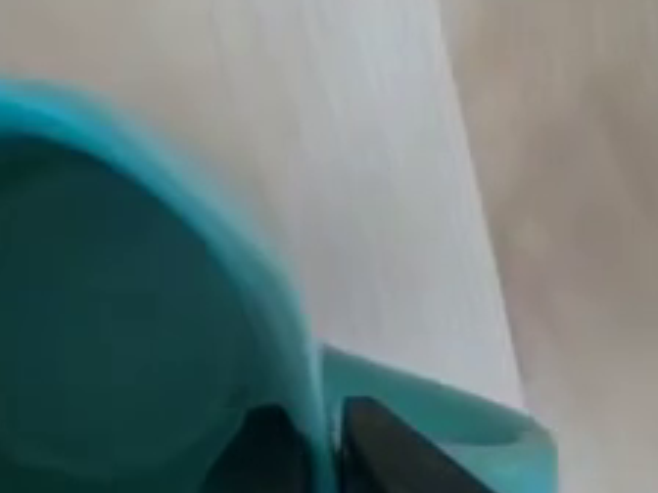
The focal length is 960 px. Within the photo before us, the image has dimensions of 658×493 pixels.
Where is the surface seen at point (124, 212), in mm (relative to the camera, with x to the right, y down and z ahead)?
(-39, -6, 181)

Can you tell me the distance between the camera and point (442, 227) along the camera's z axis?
0.208 meters

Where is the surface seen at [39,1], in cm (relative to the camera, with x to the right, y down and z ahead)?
(-5.8, -4.9, 19.0)

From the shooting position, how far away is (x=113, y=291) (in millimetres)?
182

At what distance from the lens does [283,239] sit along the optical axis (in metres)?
0.202

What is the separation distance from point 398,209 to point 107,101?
0.211ft

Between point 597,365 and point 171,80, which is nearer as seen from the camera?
point 171,80

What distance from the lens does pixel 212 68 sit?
7.77 inches

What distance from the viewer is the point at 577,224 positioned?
21.3 cm

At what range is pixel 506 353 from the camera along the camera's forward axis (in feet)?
0.698

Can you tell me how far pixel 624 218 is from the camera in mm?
215

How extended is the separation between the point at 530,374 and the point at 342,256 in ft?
0.161

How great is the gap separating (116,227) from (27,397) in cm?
3.7

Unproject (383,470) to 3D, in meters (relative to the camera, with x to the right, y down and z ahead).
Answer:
(0.005, 0.020, 0.087)

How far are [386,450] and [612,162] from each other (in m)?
0.138

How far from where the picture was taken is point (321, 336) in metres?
0.205

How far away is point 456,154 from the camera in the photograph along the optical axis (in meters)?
0.208

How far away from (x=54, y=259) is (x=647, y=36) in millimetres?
131

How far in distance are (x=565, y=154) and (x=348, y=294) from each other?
55 millimetres

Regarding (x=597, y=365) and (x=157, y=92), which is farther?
(x=597, y=365)
